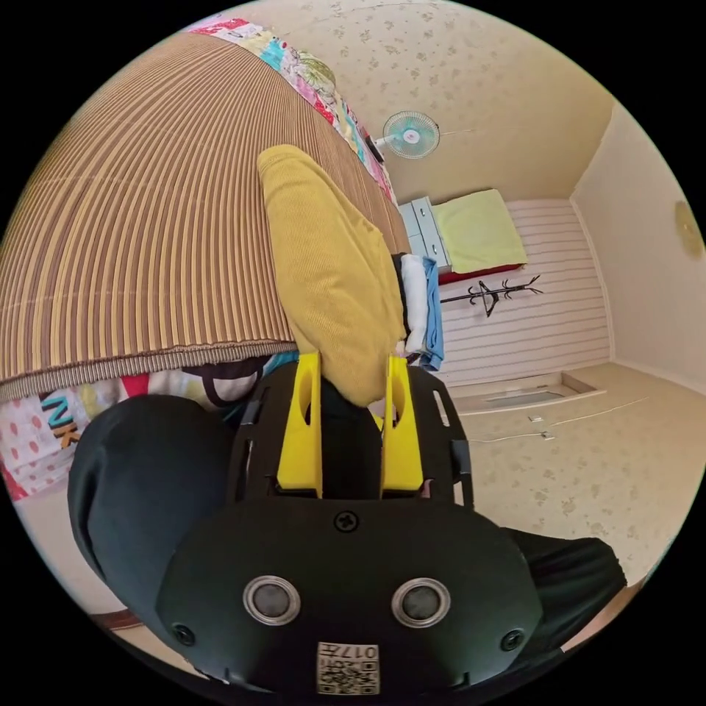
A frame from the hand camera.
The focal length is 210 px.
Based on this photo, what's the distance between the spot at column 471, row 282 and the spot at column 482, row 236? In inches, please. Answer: 23.3 in
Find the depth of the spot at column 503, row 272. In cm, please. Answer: 210.6 cm
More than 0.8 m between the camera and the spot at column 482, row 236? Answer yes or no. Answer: yes
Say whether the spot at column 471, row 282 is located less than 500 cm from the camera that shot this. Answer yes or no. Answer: yes
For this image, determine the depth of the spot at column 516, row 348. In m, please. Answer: 2.234 m
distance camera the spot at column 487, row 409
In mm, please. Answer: 1746 mm
